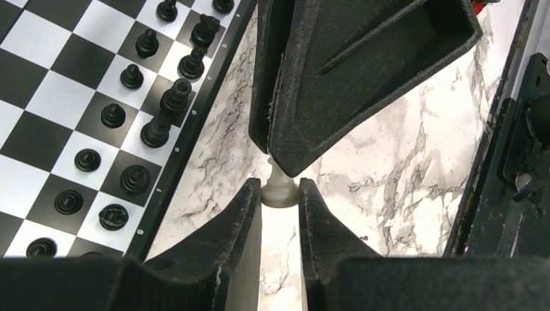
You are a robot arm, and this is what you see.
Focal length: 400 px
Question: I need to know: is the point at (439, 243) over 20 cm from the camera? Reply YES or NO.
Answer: YES

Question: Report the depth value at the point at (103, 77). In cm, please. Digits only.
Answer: 29.2

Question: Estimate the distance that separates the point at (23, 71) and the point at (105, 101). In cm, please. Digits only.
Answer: 5.3

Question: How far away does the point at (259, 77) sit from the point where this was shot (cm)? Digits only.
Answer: 15.1

